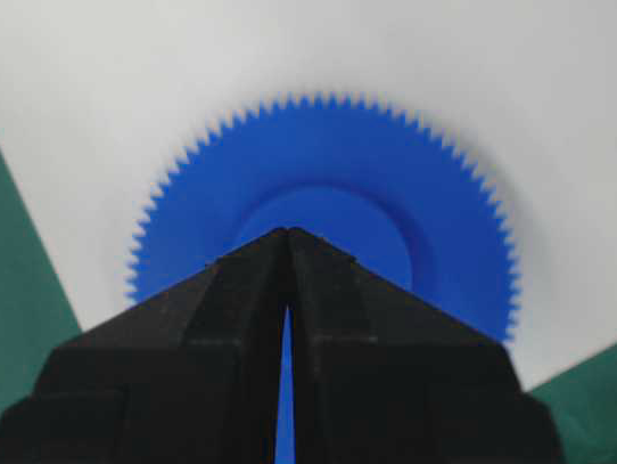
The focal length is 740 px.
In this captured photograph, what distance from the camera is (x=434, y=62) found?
0.23m

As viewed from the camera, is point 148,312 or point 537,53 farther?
point 537,53

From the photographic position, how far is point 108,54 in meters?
0.24

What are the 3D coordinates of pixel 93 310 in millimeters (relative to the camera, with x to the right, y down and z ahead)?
(-69, 25, 238)

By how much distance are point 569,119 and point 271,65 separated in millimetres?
95

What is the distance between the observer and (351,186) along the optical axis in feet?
0.76

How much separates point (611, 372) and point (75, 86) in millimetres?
193

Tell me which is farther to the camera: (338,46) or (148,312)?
(338,46)

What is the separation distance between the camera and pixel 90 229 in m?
0.24

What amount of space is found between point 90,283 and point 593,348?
158 mm

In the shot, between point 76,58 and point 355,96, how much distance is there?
0.09m

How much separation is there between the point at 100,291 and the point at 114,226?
0.02 m

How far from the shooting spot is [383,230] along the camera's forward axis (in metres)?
0.23

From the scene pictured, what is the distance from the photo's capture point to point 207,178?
234 millimetres

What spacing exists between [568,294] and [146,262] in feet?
0.43

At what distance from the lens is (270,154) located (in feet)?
0.76

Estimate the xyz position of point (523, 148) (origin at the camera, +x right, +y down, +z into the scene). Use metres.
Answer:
(0.066, -0.026, 0.230)

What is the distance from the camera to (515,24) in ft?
0.76

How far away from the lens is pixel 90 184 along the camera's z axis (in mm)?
239

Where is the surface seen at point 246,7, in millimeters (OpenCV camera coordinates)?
(-20, -74, 243)
